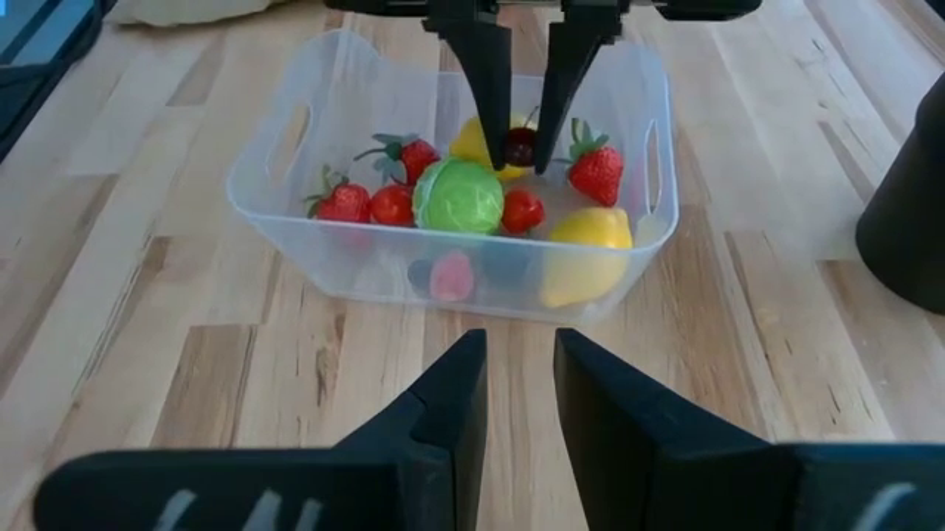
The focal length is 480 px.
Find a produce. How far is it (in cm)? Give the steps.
Location: (458, 192)
Edge pixels: (414, 190), (502, 198)
Span in pixels = √((502 − 414)² + (198 − 190)²) = 88 px
Actual span ≈ 4.7 cm
Distance from the camera = focal length × actual span / span in pixels = 480 × 4.7 / 88 = 25.6 cm
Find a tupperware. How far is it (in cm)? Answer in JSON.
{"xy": [365, 96], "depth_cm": 32.8}
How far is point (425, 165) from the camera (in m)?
0.29
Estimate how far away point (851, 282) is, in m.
0.27
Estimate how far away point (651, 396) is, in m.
0.07
